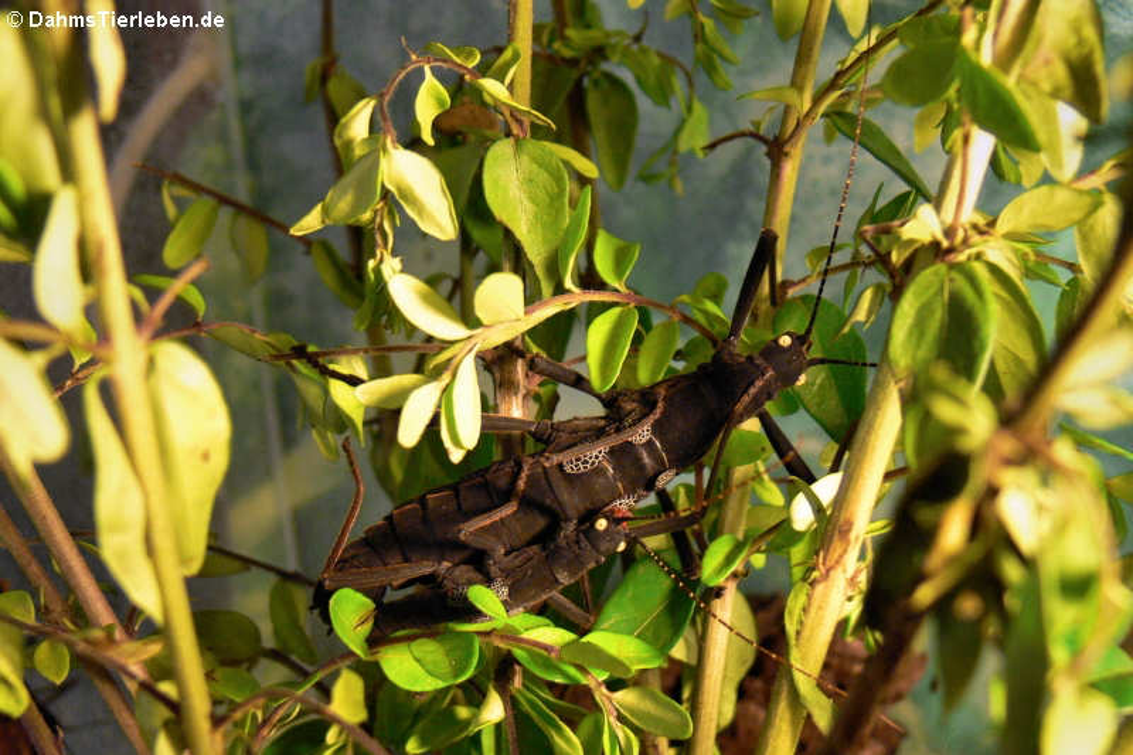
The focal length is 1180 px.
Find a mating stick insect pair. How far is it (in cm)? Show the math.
Position in the image: (571, 482)
Opposite edges: (325, 614), (813, 329)
Apparent size = sqrt((813 - 325)^2 + (614 - 329)^2) = 565 px
Physical size ≈ 5.1 cm
Distance from the camera = focal length * physical size / apparent size = 1180 * 5.1 / 565 = 10.7 cm
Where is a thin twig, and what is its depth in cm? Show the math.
Position in the image: (224, 200)
Opposite edges: (136, 163), (313, 242)
Apparent size = sqrt((313 - 136)^2 + (242 - 163)^2) = 194 px
Physical size ≈ 2.1 cm
Distance from the camera = focal length * physical size / apparent size = 1180 * 2.1 / 194 = 12.8 cm
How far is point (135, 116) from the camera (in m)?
0.152
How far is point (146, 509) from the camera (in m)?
0.063
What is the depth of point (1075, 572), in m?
0.057
